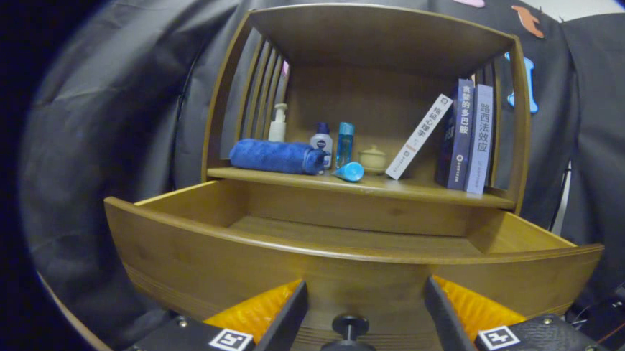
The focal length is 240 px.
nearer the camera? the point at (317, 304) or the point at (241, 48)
the point at (317, 304)
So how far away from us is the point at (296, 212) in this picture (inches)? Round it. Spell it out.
eighteen inches
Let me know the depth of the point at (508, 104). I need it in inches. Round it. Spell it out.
twenty-two inches
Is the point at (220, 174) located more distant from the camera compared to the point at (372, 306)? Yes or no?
yes
